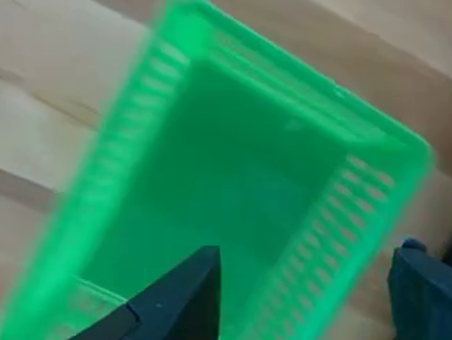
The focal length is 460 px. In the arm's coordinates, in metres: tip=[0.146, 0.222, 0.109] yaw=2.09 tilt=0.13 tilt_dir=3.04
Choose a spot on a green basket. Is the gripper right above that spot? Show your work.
Green basket: at (245, 161)
Spot straight below the gripper: (268, 160)
Error right in the image ≈ -0.012 m
Error up in the image ≈ 0.000 m
Image right, in the arm's axes = (cos(yaw), sin(yaw)) = (cos(2.09), sin(2.09)) = (-0.496, 0.868)
Image up, in the arm's axes = (-sin(yaw), cos(yaw)) = (-0.868, -0.496)
Move = error right × image right + error up × image up = -0.012 × (-0.496, 0.868) + 0.000 × (-0.868, -0.496) = (0.006, -0.010) m
Goal = tip + move = (0.146, 0.222) + (0.006, -0.010) = (0.152, 0.212) m
Length of the move = √(0.006² + (-0.010)²) = 0.012 m
Lined up (within 0.02 m)? 0.012 < 0.02, so yes
